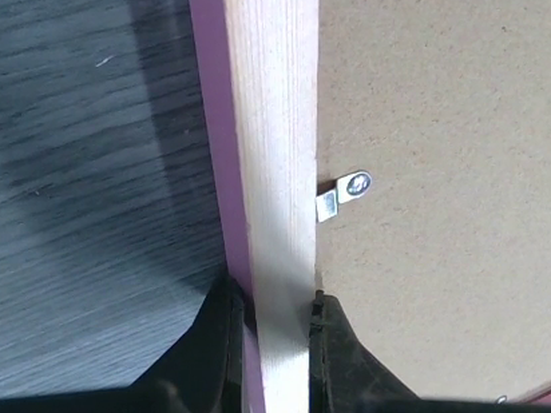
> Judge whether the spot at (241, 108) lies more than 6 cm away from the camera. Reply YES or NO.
YES
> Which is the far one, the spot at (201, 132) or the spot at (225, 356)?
That's the spot at (201, 132).
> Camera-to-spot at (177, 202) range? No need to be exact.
Looks like 13 cm.
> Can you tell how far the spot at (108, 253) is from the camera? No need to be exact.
It's about 13 cm away.
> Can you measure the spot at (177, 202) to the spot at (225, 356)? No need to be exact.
Close to 4 cm.
